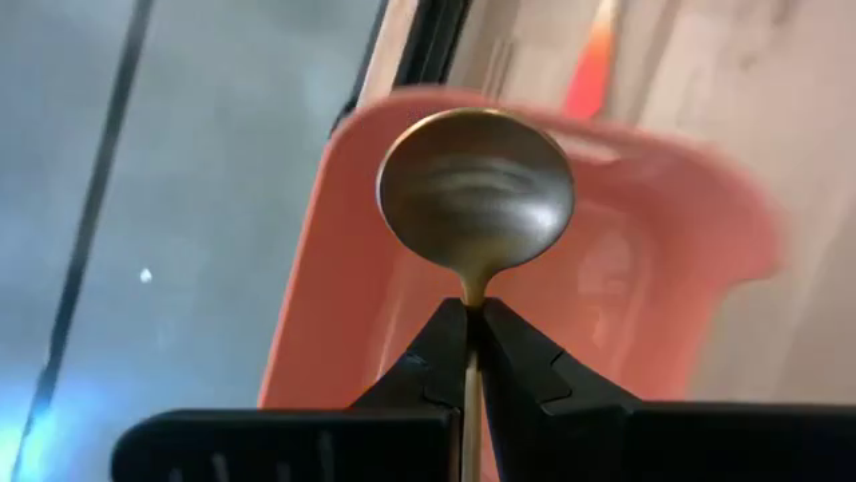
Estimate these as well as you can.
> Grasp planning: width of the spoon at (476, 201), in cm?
around 3.9 cm
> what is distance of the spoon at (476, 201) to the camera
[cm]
around 9.3 cm
